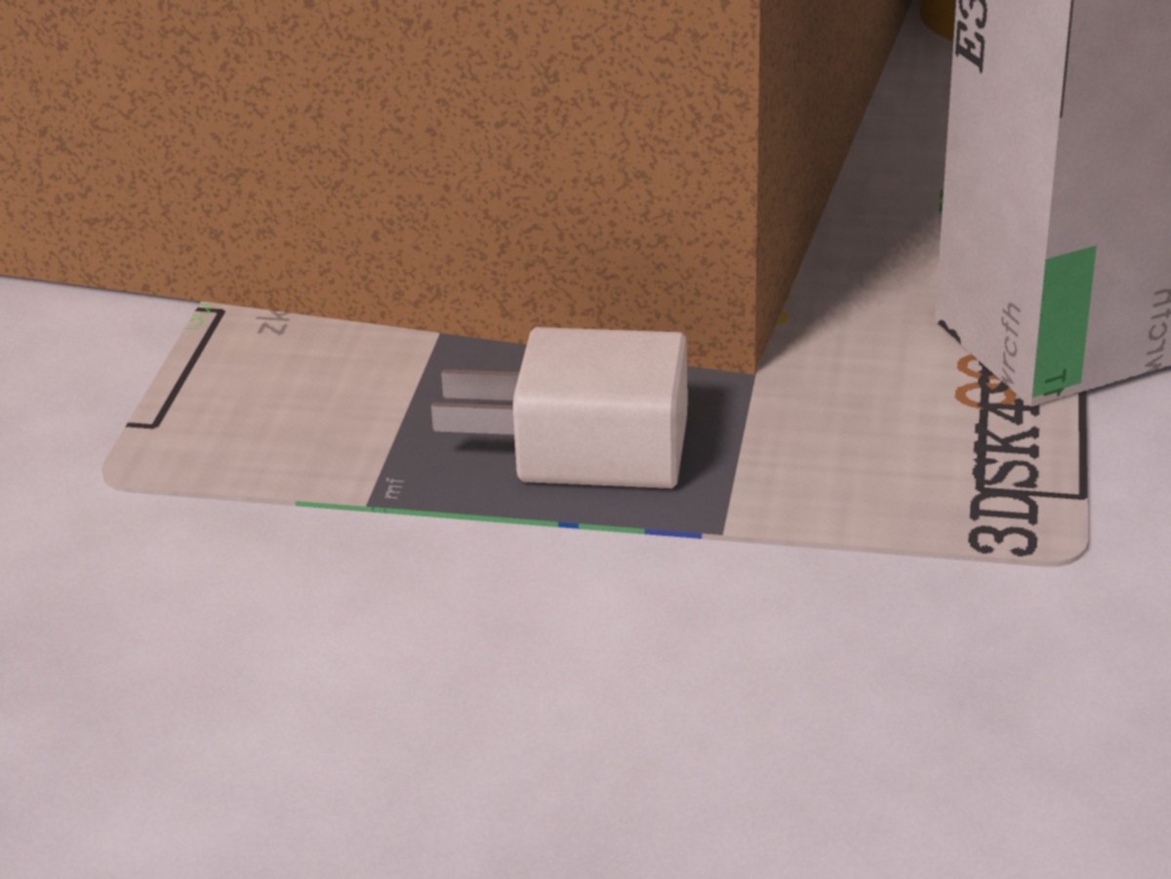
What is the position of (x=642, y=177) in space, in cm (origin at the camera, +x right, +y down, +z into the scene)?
(1.2, -5.6, 48.0)

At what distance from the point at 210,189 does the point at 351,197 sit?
0.116 ft

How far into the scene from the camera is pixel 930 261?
539 mm

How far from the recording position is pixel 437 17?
0.472 m

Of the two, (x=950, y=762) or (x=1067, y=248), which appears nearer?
(x=950, y=762)

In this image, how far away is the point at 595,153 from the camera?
18.90 inches

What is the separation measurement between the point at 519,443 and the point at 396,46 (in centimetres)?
9.1

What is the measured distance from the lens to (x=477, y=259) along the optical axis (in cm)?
50.4

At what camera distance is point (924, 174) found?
0.575 metres

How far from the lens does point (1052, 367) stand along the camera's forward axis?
481 millimetres

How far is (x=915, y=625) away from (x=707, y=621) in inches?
1.57

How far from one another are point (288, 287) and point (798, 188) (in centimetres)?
12.2

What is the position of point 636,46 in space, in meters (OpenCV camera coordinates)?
(0.011, -0.081, 0.463)

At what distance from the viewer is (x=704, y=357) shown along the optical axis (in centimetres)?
50.2

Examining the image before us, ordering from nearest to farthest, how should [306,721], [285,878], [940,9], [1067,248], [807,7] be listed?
[285,878], [306,721], [1067,248], [807,7], [940,9]

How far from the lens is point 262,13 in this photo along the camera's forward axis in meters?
0.484

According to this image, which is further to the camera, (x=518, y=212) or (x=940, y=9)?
(x=940, y=9)

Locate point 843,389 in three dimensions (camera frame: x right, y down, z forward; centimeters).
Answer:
(5.7, -1.1, 49.4)

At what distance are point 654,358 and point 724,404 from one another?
32mm

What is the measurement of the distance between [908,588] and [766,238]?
93 mm

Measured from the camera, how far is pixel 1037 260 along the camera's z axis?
467 mm

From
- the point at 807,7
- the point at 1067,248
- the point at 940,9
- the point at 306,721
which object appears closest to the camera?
the point at 306,721

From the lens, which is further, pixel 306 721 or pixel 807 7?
pixel 807 7
